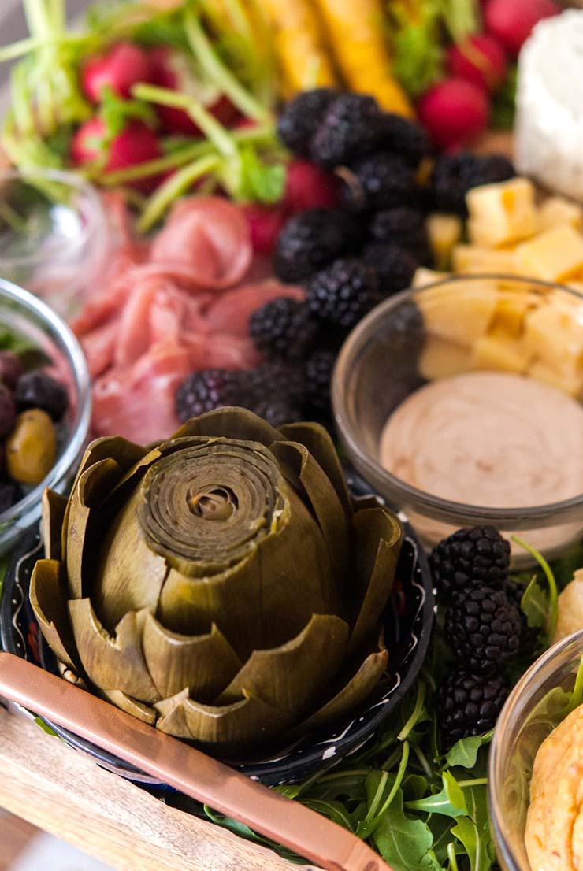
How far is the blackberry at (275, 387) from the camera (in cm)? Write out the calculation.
Edge pixels: (247, 379), (304, 379)
Physical span ≈ 1.8 cm
Span in pixels = 304 - 247 = 57 px
Focal length ≈ 1960 px
Depth = focal length · physical span / span in pixels = 1960 · 1.8 / 57 = 61.9 cm
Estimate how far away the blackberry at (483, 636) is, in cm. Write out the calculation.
Edge pixels: (483, 586), (483, 675)
Physical span ≈ 2.6 cm
Span in pixels = 675 - 586 = 89 px
Depth = focal length · physical span / span in pixels = 1960 · 2.6 / 89 = 57.3 cm
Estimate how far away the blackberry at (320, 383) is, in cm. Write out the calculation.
Edge pixels: (325, 350), (319, 414)
Physical span ≈ 2.1 cm
Span in pixels = √((325 - 319)² + (414 - 350)²) = 64 px
Depth = focal length · physical span / span in pixels = 1960 · 2.1 / 64 = 64.3 cm
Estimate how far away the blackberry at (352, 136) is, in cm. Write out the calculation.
Edge pixels: (347, 94), (347, 165)
Physical span ≈ 2.5 cm
Span in pixels = 165 - 94 = 71 px
Depth = focal length · physical span / span in pixels = 1960 · 2.5 / 71 = 69.0 cm
